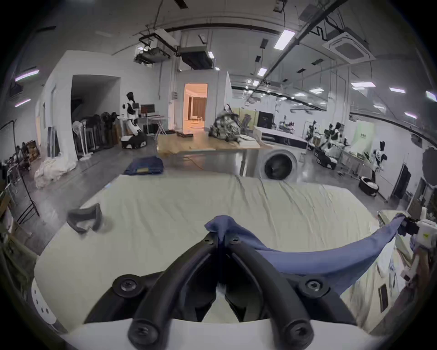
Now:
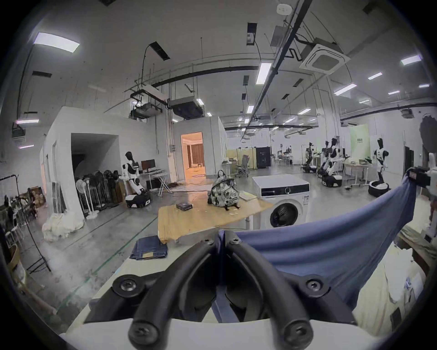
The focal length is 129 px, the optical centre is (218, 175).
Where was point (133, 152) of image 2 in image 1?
[134, 93]
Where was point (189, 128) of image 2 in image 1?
[195, 78]
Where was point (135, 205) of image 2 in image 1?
[130, 146]
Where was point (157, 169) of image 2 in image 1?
[156, 115]
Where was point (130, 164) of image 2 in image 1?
[130, 105]
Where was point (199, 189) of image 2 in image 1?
hidden
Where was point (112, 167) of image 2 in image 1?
[111, 109]
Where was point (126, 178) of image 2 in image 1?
[124, 119]
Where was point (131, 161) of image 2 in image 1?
[132, 101]
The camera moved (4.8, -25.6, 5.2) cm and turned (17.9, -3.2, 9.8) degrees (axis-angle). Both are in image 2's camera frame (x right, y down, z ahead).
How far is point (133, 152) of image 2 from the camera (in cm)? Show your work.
In image 1: (134, 93)
Lens distortion: too large to triangulate
Depth ~ 438.7 cm
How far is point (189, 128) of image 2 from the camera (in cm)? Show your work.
In image 1: (195, 78)
Lens distortion: too large to triangulate
Depth ~ 613.8 cm
